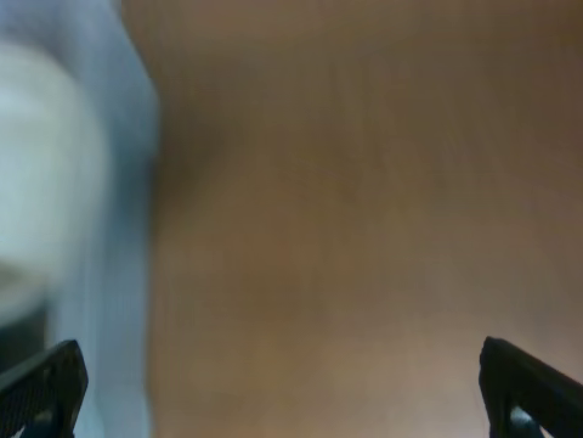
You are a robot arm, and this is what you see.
How far would I have to move to get from point (69, 291) to point (452, 336) in a straight line (centimeters)? Just the number.
29.3
Along the viewing direction, how far away is point (145, 97) (centimeters)? Just the number.
32.8
From the camera's point of view, is point (330, 355) more than 10 centimetres away?
Yep.
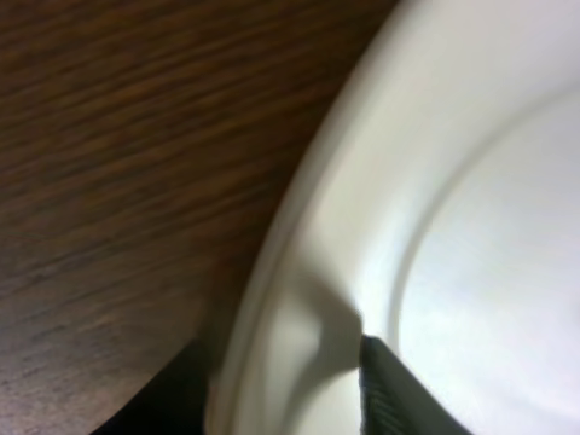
How far would I have to move to get from point (273, 283) to point (65, 322) in a straight line (centimeters)? Just the number.
5.0
Along the viewing direction, how far away is point (538, 401) (centimeters)? Just the number.
11.4
From the camera's point of view, is point (12, 186) more than 5 centimetres away?
Yep.
